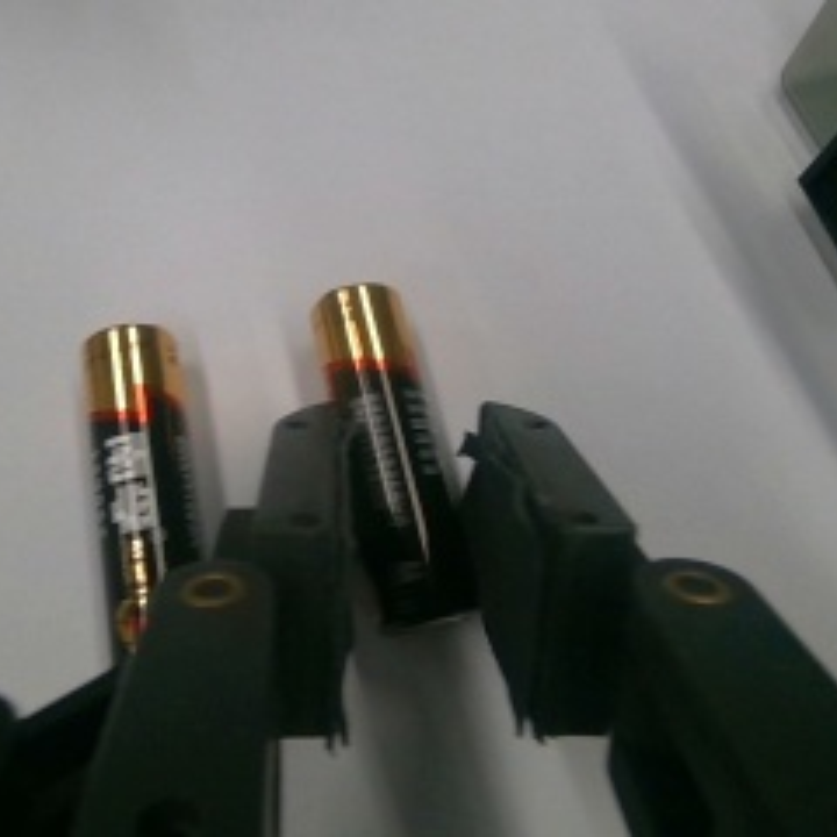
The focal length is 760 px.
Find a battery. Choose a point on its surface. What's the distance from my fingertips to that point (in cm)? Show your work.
Where the fingertips would meet: pixel (407, 463), depth ≈ 11.2 cm
Battery: pixel (134, 374), depth ≈ 10.8 cm
Forward = object depth - fingertip depth = 10.8 - 11.2 = -0.4 cm
Right of the fingertips ≈ -3.9 cm
Down from the fingertips ≈ -1.3 cm
Total distance = sqrt(forward^2 + right^2 + down^2) = sqrt((-0.4)^2 + (-3.9)^2 + (-1.3)^2) = 4.1 cm
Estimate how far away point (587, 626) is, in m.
0.071
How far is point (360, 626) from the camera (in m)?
0.107
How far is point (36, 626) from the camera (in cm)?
10.7
